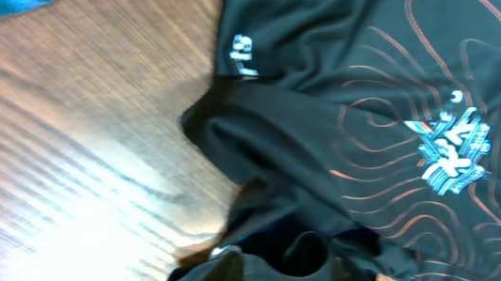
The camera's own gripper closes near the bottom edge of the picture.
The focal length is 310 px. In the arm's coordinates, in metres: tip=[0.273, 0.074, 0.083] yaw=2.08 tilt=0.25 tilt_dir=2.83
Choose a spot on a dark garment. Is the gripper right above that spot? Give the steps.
Dark garment: at (402, 122)
Going straight down, the gripper lands at: (259, 173)
Error right in the image ≈ 0.090 m
Error up in the image ≈ 0.029 m
Image right, in the arm's axes = (cos(yaw), sin(yaw)) = (cos(2.08), sin(2.08)) = (-0.487, 0.873)
Image up, in the arm's axes = (-sin(yaw), cos(yaw)) = (-0.873, -0.487)
Move = error right · image right + error up · image up = 0.090 · (-0.487, 0.873) + 0.029 · (-0.873, -0.487) = (-0.069, 0.064) m
Goal = tip + move = (0.273, 0.074) + (-0.069, 0.064) = (0.204, 0.138) m
Distance to move = √((-0.069)² + 0.064²) = 0.094 m
Lined up (within 0.02 m)? 0.094 ≥ 0.02, so no
